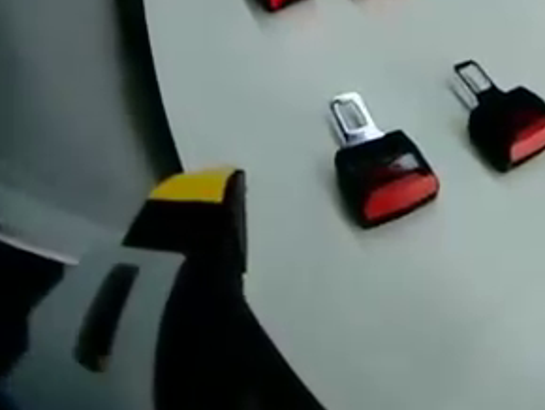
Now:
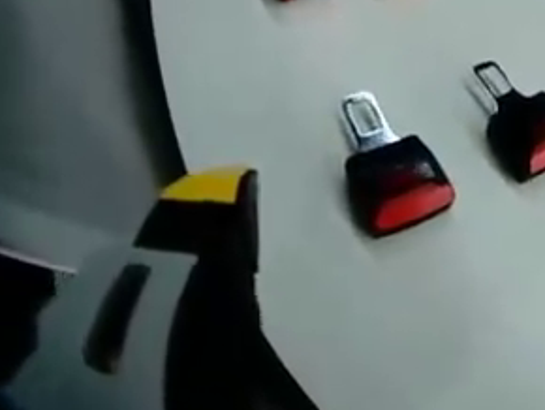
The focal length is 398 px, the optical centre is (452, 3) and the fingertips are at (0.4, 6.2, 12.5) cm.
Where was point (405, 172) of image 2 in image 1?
[391, 165]
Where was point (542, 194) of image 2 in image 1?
[523, 183]
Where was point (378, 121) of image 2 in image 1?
[364, 119]
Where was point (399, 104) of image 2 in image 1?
[385, 103]
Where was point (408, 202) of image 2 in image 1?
[395, 193]
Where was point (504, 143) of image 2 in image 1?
[485, 136]
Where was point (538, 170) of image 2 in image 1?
[518, 159]
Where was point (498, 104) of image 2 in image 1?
[478, 99]
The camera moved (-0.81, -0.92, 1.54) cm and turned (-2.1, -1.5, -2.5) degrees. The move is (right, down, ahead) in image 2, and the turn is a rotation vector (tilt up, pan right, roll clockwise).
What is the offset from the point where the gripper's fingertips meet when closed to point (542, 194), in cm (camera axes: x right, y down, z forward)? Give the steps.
In image 1: (523, 183)
Lens distortion: too large to triangulate
Depth by eye ~ 22.3 cm
Right of the camera ~ 5.6 cm
Down from the camera ~ 11.9 cm
From the fingertips = (right, down, depth) - fingertips = (5.6, 11.9, 22.3) - (0.4, 6.2, 12.5) = (5.2, 5.7, 9.8) cm
Between the fingers? no
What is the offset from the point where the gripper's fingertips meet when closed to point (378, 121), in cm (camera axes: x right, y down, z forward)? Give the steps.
In image 1: (364, 119)
Lens distortion: small
Without the rotation = (364, 119) rotated by (2.1, 1.5, 2.5) degrees = (371, 99)
Shift in y = 99 - 121 = -22 px
Pixels from centre = 99 - 3 = 96 px
Depth = (focal length * move down - pixels from centre * move ahead) / shift = (398 * (-0.92) - 96 * 1.54) / (-22) = (-366.16 - 147.84) / (-22) = -514 / (-22) = 23.4 cm
Right of the camera ~ -4.5 cm
Down from the camera ~ 7.2 cm
From the fingertips = (right, down, depth) - fingertips = (-4.5, 7.2, 23.4) - (0.4, 6.2, 12.5) = (-4.9, 1.0, 10.9) cm
Between the fingers? no
